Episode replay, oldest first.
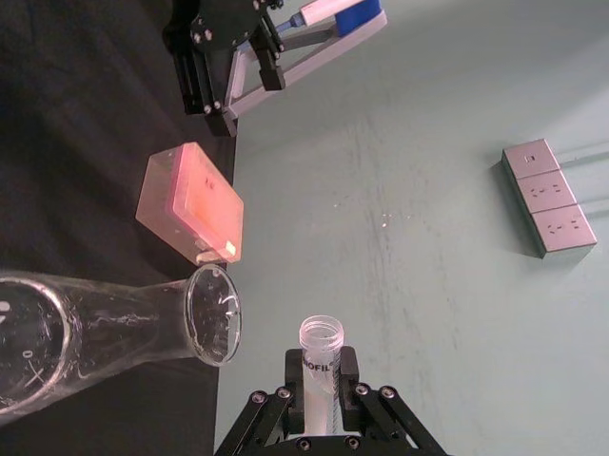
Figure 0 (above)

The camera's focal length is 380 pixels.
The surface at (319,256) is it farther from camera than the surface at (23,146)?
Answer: yes
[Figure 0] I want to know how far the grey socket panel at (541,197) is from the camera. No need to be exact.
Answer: 74 cm
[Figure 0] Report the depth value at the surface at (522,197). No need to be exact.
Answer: 76 cm
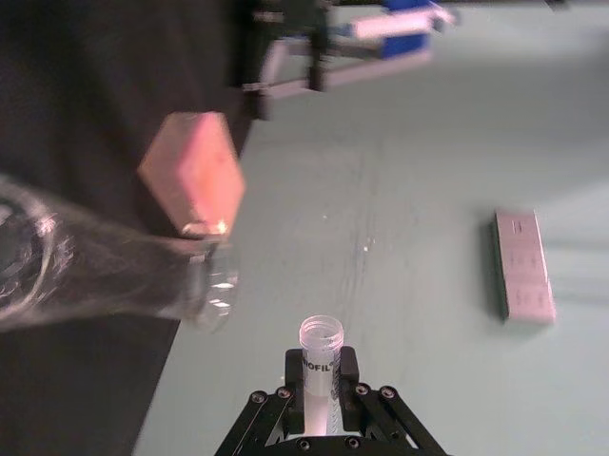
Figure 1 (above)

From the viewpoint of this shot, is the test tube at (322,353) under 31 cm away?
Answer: yes
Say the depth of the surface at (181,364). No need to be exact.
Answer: 76 cm
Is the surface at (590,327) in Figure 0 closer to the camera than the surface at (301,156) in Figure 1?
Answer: yes
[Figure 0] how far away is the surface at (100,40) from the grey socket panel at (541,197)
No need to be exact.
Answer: 78 cm
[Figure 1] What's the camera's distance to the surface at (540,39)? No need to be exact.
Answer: 120 cm
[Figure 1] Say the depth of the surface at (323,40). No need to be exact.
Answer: 29 cm
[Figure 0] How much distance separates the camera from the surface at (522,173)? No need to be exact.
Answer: 78 cm
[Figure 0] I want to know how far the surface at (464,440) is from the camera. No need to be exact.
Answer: 62 cm
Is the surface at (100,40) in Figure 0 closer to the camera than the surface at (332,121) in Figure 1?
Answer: yes
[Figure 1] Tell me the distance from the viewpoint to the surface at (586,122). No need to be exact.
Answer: 100 cm
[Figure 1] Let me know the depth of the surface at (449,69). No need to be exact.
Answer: 116 cm
